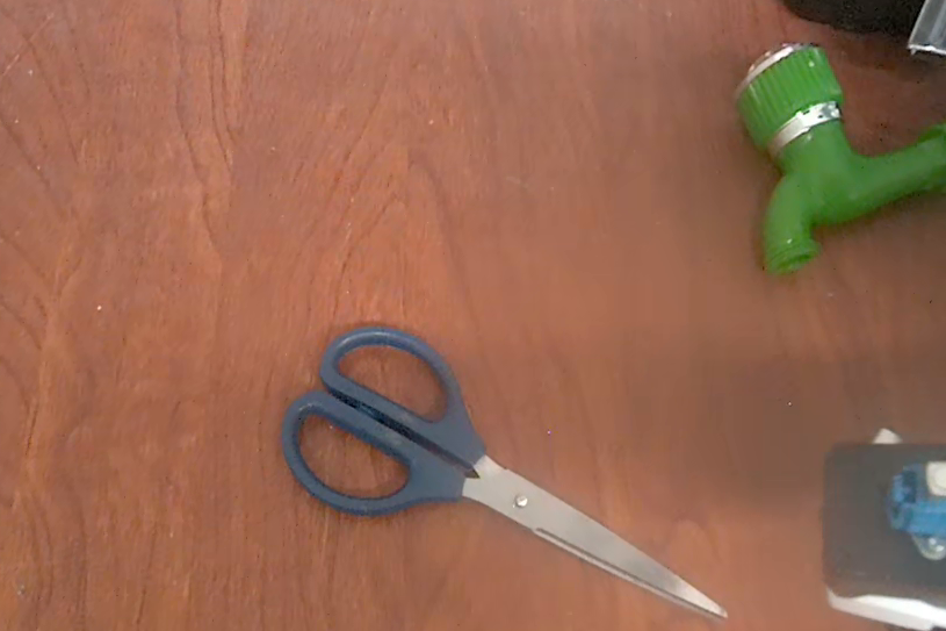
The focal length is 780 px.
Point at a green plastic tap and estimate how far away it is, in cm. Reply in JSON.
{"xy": [839, 180], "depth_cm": 31.2}
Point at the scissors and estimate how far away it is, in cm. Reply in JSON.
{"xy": [437, 447], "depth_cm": 28.2}
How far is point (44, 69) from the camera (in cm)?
34.6
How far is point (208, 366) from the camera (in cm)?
29.8
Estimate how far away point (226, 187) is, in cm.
32.7
